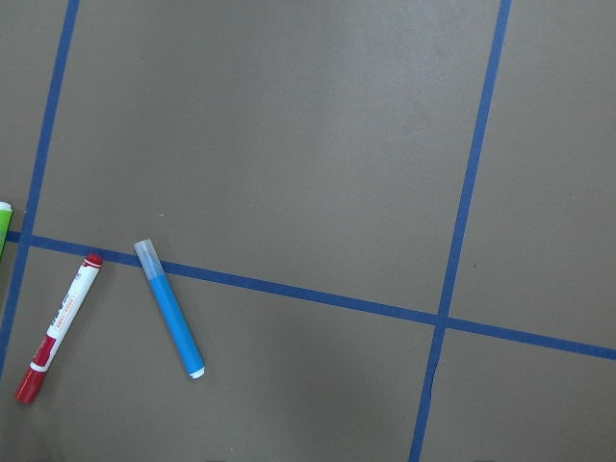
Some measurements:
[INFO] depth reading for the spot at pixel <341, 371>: 41.5 cm.
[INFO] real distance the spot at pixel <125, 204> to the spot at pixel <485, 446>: 40.7 cm.
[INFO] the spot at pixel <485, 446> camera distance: 41.7 cm.
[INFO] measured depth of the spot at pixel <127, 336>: 41.2 cm.
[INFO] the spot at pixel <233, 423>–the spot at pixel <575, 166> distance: 40.5 cm.
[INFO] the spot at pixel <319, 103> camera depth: 42.1 cm.
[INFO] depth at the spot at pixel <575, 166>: 42.5 cm.
